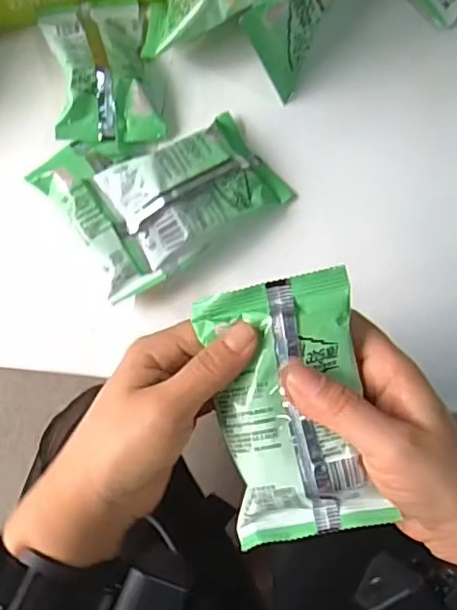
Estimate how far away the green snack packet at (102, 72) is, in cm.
45.5
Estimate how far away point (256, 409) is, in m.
0.28
